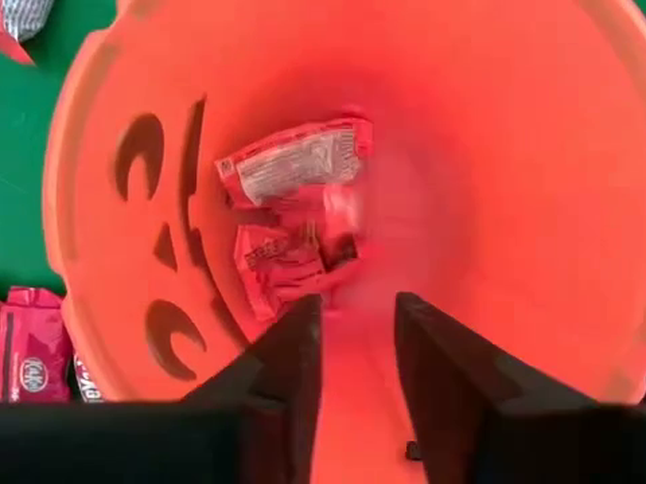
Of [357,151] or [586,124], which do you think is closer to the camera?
[586,124]

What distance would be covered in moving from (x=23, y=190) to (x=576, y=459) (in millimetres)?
279

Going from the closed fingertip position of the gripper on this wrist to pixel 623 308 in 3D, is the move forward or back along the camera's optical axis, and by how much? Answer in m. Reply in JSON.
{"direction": "forward", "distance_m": 0.021}

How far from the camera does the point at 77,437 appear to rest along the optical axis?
34 millimetres

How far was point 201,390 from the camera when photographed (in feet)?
0.204

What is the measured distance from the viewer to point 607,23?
0.384ft

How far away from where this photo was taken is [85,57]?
107mm

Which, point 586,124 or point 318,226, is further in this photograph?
point 318,226

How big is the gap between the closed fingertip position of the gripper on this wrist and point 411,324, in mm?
16

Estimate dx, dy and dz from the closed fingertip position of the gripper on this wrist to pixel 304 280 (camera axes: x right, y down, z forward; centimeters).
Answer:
(-1.9, 0.2, 11.8)

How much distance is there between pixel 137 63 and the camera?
0.123 metres

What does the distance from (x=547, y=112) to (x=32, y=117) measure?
253 mm

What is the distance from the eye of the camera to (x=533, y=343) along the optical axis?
0.516 ft

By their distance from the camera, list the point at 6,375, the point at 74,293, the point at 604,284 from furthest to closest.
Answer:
the point at 6,375 → the point at 604,284 → the point at 74,293

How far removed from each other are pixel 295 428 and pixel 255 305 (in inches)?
6.18

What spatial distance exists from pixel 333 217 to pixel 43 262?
0.167m

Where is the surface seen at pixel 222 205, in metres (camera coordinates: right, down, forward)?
(-0.051, -0.019, 0.221)

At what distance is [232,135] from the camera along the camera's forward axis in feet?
0.682

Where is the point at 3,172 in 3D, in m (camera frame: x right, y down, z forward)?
(-0.178, -0.039, 0.238)

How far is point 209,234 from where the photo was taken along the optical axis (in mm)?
215

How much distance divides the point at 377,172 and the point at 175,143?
0.345 ft

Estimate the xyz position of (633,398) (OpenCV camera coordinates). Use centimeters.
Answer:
(8.7, 4.4, 12.1)

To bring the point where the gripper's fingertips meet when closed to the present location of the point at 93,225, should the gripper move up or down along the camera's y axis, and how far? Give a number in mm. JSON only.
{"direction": "up", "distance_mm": 23}

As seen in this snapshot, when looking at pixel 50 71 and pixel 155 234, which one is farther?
pixel 50 71

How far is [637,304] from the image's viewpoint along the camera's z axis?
127 mm

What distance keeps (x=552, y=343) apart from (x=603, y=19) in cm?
10.1

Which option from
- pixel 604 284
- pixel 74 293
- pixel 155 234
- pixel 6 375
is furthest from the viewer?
pixel 6 375
